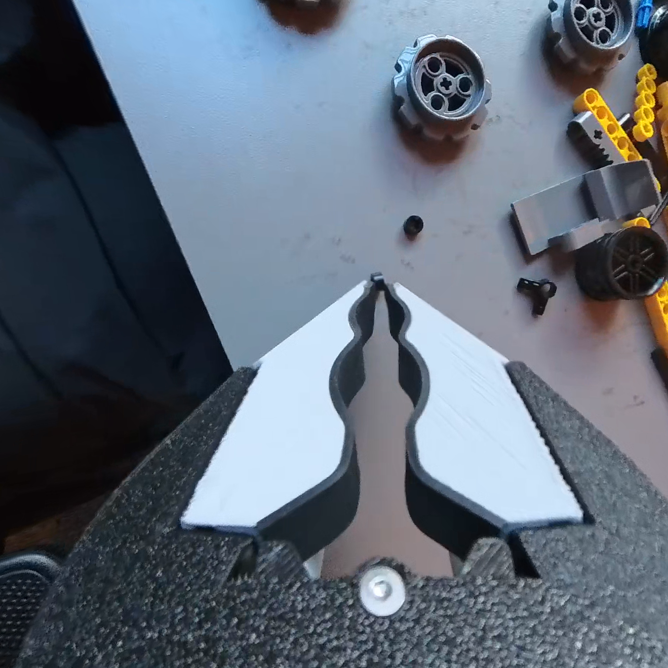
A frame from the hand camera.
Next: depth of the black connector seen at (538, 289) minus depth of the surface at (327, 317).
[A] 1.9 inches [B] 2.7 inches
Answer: [A]
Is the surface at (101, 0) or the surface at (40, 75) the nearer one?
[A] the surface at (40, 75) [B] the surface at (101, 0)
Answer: [B]
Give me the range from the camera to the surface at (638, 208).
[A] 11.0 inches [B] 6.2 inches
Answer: [B]
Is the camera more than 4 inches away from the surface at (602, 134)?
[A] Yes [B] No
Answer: [A]
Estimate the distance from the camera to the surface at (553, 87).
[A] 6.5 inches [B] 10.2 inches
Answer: [A]
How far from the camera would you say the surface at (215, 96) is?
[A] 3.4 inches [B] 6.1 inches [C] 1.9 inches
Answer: [B]
